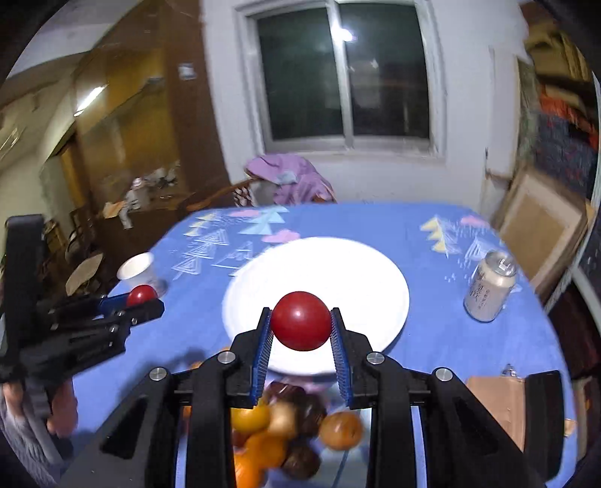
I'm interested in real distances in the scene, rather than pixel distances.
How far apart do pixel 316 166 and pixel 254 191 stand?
44.8 cm

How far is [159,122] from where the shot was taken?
3.137 ft

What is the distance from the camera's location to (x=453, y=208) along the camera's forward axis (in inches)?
19.92

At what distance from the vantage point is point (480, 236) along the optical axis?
0.40 metres

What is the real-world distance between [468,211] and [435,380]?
59.6 cm

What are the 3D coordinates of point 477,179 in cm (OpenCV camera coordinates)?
(107.4, -46.6, 105.8)

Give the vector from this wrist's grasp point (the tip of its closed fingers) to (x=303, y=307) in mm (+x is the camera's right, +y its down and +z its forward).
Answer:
(0, -11, -18)

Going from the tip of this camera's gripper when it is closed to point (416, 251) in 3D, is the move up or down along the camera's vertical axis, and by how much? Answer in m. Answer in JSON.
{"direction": "up", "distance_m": 0.046}

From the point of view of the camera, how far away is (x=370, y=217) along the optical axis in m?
0.52

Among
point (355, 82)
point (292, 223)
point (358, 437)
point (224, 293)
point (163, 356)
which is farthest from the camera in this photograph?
point (355, 82)

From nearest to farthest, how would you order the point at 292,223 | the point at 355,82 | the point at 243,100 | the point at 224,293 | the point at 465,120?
the point at 224,293, the point at 292,223, the point at 465,120, the point at 355,82, the point at 243,100

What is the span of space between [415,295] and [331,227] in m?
0.25

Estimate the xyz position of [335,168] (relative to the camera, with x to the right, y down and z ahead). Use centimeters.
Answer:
(19.7, -52.1, 129.8)

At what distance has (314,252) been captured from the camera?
408 mm

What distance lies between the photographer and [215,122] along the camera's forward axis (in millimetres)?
1216

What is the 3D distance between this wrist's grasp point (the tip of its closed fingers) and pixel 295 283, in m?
0.24

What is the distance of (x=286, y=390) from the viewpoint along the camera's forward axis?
20.0 centimetres

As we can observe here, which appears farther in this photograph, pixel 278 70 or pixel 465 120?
pixel 278 70

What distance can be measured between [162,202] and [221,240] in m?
0.86

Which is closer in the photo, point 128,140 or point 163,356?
point 163,356

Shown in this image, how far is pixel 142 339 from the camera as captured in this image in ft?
0.99

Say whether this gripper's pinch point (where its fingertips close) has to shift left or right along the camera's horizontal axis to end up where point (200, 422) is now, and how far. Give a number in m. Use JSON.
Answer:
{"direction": "left", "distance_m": 0.030}

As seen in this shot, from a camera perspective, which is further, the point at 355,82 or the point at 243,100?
the point at 243,100

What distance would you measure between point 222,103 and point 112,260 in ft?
4.74

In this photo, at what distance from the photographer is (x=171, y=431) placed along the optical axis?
4.9cm

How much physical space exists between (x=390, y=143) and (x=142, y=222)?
5.127 ft

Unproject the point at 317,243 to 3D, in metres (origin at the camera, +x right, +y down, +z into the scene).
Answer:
(0.028, -0.023, 0.411)
